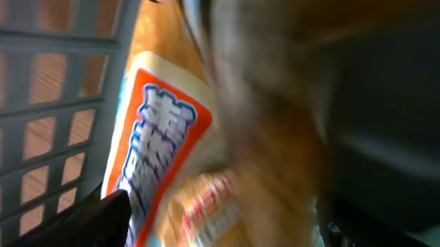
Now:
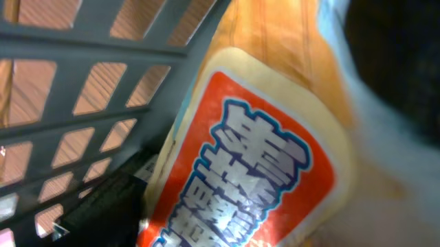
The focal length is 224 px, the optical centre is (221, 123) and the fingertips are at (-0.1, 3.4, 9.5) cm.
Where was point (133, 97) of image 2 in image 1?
[73, 133]
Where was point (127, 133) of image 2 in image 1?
[82, 161]
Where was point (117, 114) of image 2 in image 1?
[64, 152]
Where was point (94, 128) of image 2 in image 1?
[48, 166]
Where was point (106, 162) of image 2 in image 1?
[74, 191]
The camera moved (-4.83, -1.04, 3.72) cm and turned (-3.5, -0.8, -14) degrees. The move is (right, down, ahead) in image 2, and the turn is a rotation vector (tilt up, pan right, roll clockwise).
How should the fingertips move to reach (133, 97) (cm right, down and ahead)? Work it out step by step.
Match in image 1: (73, 133)
Lens distortion: small
Corrected for the turn = (73, 133) rotated by (3.5, 0.8, 14) degrees = (80, 84)
Shift in x = 80 - 133 = -53 px
Pixels from centre = 80 - 221 = -141 px
Depth = (focal length * move right - pixels from centre * move ahead) / shift = (224 * (-4.83) - (-141) * 3.72) / (-53) = (-1081.92 - (-524.52)) / (-53) = -557.4 / (-53) = 10.5 cm
Right of the camera = (x - centre x) * depth / focal length = (133 - 221) * 10.5 / 224 = -4.1 cm
Down from the camera = (y - centre y) * depth / focal length = (97 - 123) * 10.5 / 224 = -1.2 cm
Offset = (right, down, depth) - fingertips = (-4.1, -1.2, 10.5) - (-0.1, 3.4, 9.5) = (-4.0, -4.6, 1.0) cm
Between the fingers? no
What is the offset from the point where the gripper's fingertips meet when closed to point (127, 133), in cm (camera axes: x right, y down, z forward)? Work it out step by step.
Match in image 1: (82, 161)
Lens distortion: small
Corrected for the turn = (82, 161) rotated by (3.5, 0.8, 14) degrees = (83, 113)
Shift in x = 83 - 127 = -44 px
Pixels from centre = 83 - 221 = -138 px
Depth = (focal length * move right - pixels from centre * move ahead) / shift = (224 * (-4.83) - (-138) * 3.72) / (-44) = (-1081.92 - (-513.36)) / (-44) = -568.56 / (-44) = 12.9 cm
Right of the camera = (x - centre x) * depth / focal length = (127 - 221) * 12.9 / 224 = -5.4 cm
Down from the camera = (y - centre y) * depth / focal length = (133 - 123) * 12.9 / 224 = 0.6 cm
Offset = (right, down, depth) - fingertips = (-5.4, 0.6, 12.9) - (-0.1, 3.4, 9.5) = (-5.3, -2.8, 3.4) cm
Between the fingers? no
